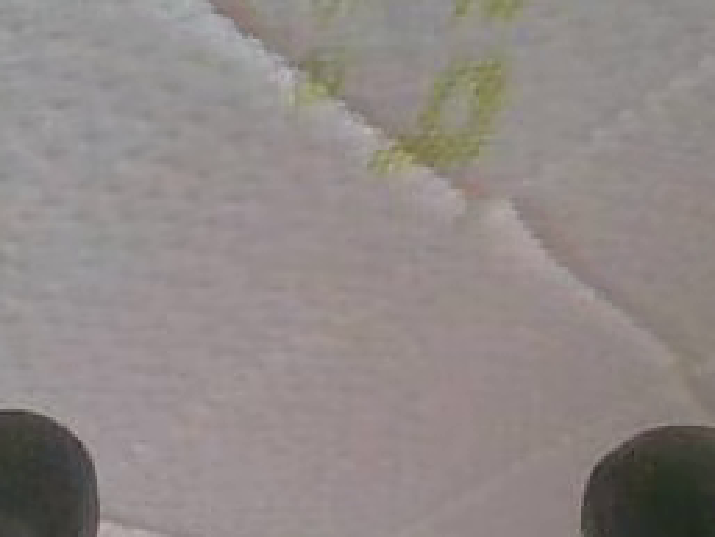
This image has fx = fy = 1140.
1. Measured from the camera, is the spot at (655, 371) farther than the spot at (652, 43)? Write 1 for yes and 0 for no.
1
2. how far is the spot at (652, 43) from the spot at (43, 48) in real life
9.8 cm
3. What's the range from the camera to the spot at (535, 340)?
25.2 cm
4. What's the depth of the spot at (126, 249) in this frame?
18.4 cm
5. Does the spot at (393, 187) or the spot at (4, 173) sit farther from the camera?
the spot at (393, 187)
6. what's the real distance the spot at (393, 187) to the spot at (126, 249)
4.7 cm
